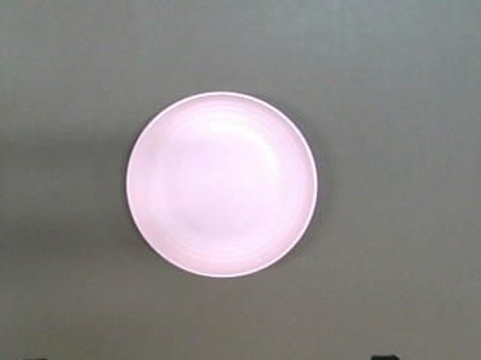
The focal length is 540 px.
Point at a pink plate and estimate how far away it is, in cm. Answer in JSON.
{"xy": [220, 185], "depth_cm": 57.7}
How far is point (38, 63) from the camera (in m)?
0.563
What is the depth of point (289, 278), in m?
0.605
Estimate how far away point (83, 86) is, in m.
0.566
